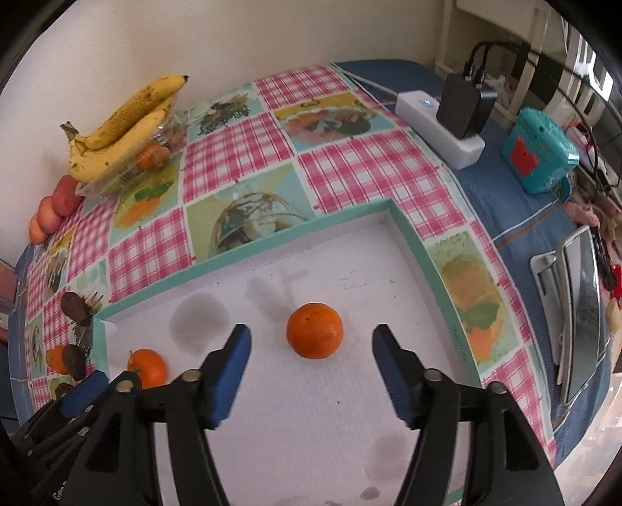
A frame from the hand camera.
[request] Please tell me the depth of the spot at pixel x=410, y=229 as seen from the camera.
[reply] 154 mm
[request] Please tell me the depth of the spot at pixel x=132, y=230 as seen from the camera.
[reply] 214 mm
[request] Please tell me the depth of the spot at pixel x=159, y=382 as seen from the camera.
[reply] 143 mm
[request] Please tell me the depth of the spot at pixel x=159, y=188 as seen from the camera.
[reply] 233 mm
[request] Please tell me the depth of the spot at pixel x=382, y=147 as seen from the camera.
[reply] 209 mm
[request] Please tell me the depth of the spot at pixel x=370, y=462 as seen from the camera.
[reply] 124 mm
